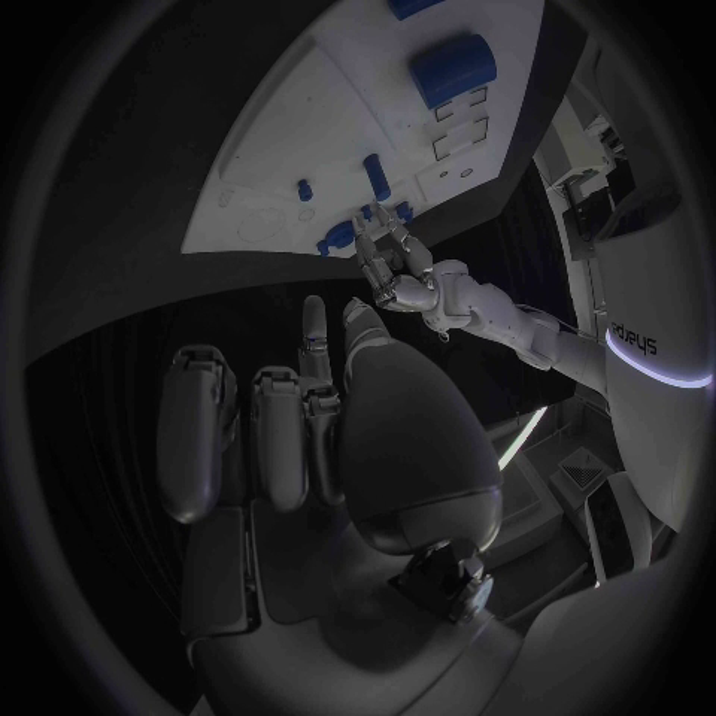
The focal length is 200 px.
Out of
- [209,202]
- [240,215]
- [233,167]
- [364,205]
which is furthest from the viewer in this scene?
[364,205]

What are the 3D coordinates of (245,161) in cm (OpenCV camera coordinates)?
(-8.3, -11.9, 11.1)

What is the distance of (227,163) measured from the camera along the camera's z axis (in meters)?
0.11

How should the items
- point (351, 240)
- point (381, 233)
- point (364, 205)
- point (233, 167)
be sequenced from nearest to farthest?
point (233, 167)
point (364, 205)
point (351, 240)
point (381, 233)

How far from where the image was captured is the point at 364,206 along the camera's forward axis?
282 mm

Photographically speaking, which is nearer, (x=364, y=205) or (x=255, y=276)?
(x=364, y=205)

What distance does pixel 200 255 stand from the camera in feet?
0.68

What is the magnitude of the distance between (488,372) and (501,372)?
0.368ft

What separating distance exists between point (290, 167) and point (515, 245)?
1534mm

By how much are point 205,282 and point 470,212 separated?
0.67 m

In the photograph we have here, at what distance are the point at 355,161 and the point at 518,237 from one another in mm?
1489

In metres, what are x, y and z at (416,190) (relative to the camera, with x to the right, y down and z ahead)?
(0.103, -0.218, 0.276)

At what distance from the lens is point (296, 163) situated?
0.14 m

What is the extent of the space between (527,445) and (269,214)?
297.8cm

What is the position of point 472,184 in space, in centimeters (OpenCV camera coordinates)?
(22.8, -26.6, 29.2)

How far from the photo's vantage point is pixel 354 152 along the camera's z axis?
152 millimetres

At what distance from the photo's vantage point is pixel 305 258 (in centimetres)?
39.7

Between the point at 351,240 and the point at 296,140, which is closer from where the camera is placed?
the point at 296,140

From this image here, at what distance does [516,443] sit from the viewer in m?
1.37

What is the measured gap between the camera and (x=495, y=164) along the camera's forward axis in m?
0.23

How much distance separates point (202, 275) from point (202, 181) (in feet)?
0.54

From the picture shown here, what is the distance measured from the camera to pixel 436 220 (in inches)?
18.18

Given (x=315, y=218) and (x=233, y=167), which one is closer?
(x=233, y=167)
